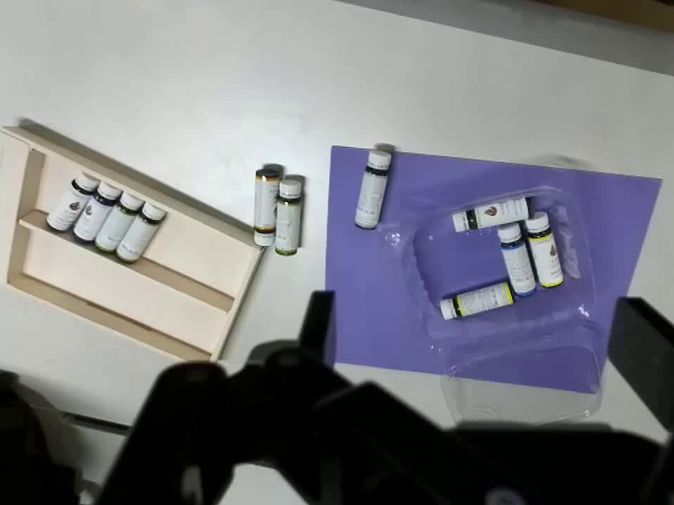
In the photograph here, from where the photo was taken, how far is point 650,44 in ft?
1.454

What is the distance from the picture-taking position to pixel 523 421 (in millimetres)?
617

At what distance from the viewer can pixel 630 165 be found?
486 mm

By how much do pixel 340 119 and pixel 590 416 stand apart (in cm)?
45.8

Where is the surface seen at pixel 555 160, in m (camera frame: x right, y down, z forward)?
(0.217, -0.091, 0.495)

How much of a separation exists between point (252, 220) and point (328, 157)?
4.36 inches

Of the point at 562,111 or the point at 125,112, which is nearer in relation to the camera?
the point at 562,111

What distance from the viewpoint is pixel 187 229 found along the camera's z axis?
0.582m

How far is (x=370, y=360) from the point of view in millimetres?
617

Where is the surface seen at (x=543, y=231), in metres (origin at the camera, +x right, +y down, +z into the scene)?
(0.207, -0.021, 0.502)

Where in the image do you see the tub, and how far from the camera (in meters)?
[568, 241], 0.522 meters

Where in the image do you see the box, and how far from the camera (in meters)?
(182, 253), 0.595 meters

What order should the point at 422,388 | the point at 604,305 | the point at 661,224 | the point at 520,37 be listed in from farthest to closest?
the point at 422,388
the point at 604,305
the point at 661,224
the point at 520,37

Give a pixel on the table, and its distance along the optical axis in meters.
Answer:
(159,76), 0.522 meters

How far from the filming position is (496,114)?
48.7cm

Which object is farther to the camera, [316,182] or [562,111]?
[316,182]

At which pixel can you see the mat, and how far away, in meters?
[364, 301], 0.587 meters

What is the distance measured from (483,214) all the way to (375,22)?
20.9cm

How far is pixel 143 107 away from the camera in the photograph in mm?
536

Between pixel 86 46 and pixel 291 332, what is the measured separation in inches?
14.26

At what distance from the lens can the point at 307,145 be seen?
526 millimetres
